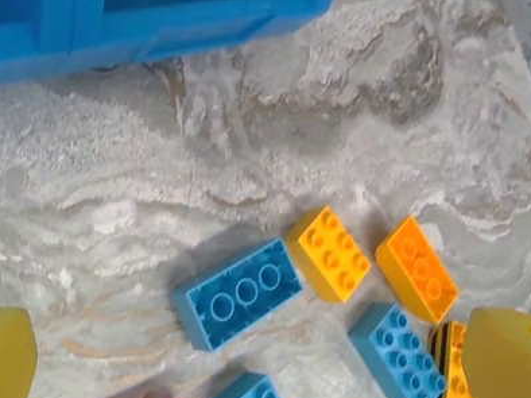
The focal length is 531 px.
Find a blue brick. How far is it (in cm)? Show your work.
Pixel: (237, 293)
Edges: (184, 326), (295, 267)
Span in pixels = sqrt((295 - 184)**2 + (326 - 267)**2) = 126 px
True span ~ 6.6 cm
Depth = focal length * true span / span in pixels = 531 * 6.6 / 126 = 27.8 cm
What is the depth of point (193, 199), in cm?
29.0
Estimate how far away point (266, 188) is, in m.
0.317
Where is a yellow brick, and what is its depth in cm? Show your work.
Pixel: (332, 253)
Edges: (301, 219), (353, 291)
Span in pixels = sqrt((353 - 301)**2 + (291 - 219)**2) = 89 px
True span ~ 5.1 cm
Depth = focal length * true span / span in pixels = 531 * 5.1 / 89 = 30.4 cm
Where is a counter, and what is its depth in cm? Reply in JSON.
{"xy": [5, 219], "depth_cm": 23.8}
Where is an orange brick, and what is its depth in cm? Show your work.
Pixel: (417, 269)
Edges: (390, 234), (444, 315)
Span in pixels = sqrt((444 - 390)**2 + (315 - 234)**2) = 97 px
True span ~ 6.5 cm
Depth = focal length * true span / span in pixels = 531 * 6.5 / 97 = 35.6 cm
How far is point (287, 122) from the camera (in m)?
0.340
